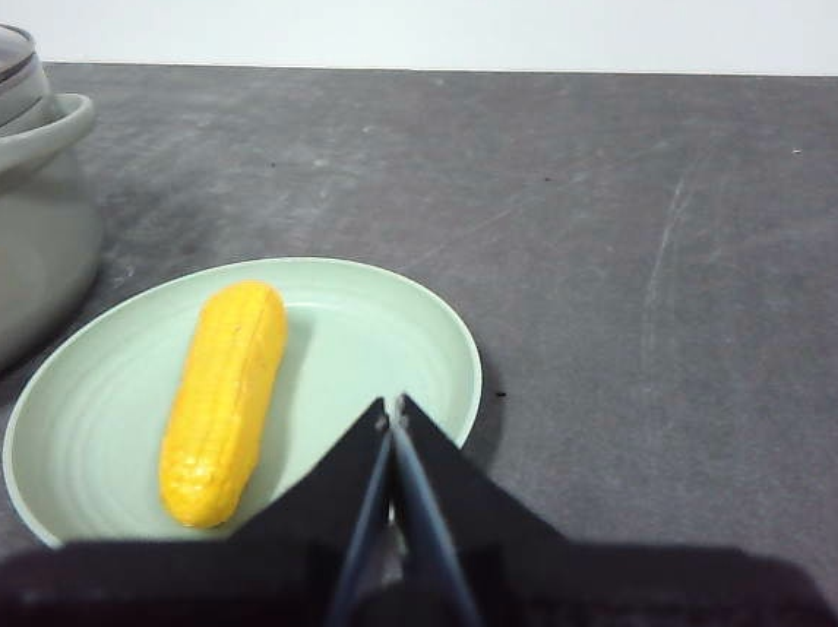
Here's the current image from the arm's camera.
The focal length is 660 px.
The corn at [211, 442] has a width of 1.4 in.
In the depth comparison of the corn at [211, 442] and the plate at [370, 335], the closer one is the corn.
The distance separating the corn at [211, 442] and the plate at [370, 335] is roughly 4.5 in.
